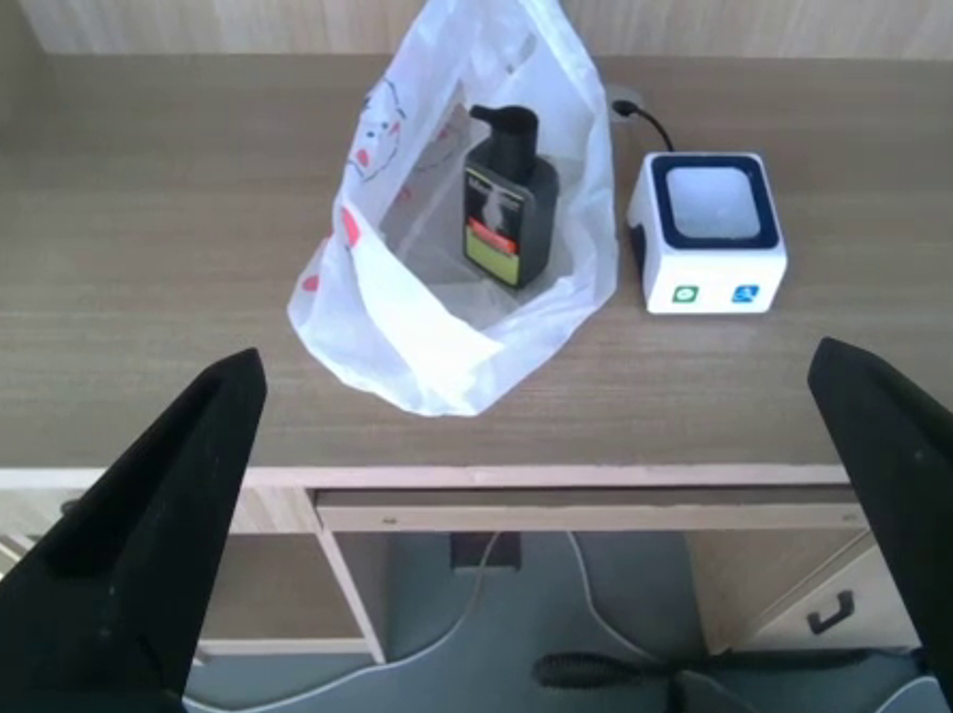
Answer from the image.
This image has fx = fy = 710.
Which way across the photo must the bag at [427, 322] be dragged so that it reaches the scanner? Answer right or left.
right
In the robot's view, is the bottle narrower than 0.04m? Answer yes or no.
no
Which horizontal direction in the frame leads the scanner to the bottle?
left
